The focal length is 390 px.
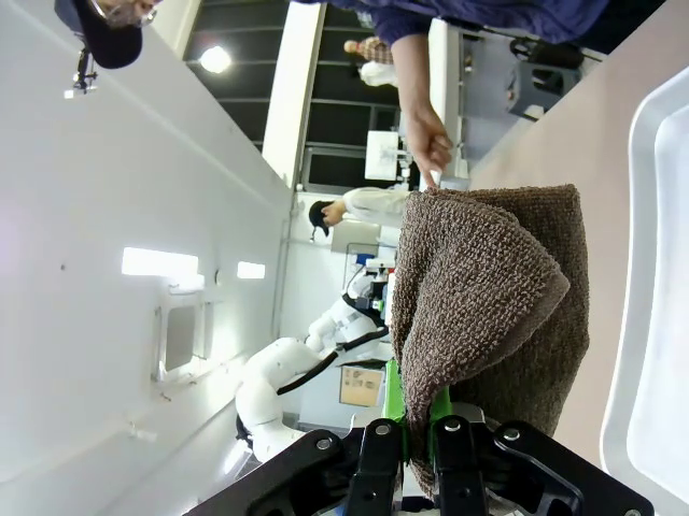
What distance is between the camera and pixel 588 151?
41.0cm

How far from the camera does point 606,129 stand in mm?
364

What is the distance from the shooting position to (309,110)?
6.478 metres

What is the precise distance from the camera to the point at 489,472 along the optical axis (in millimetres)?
97

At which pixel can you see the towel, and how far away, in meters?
(484, 291), 0.113 meters

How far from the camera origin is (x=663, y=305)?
25.9 centimetres

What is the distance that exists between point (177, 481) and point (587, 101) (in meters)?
3.615

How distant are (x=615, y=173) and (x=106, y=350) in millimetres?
2448

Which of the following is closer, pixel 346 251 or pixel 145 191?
pixel 145 191

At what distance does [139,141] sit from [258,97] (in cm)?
446.9

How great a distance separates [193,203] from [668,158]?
321.4 centimetres

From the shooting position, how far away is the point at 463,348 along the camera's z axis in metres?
0.113

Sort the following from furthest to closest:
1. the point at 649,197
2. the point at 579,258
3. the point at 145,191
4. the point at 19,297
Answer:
the point at 145,191
the point at 19,297
the point at 649,197
the point at 579,258

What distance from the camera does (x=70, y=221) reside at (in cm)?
167.0

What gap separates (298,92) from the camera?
6144 mm

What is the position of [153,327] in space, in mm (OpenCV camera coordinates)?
(-1321, 411, 2578)

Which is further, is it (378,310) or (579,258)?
(378,310)

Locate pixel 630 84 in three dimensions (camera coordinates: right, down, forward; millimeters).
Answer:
(314, -200, 304)
